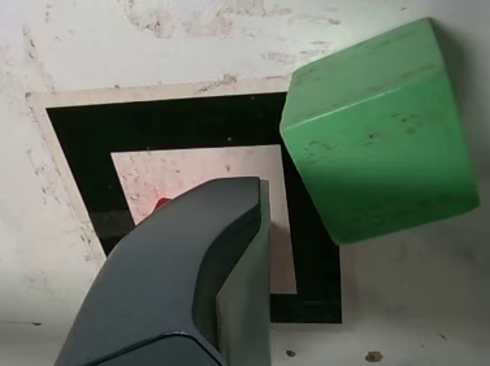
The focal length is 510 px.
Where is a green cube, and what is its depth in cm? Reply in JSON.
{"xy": [372, 130], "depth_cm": 12.0}
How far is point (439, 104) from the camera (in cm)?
11.3
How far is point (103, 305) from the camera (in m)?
0.08
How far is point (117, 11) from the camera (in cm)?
14.7
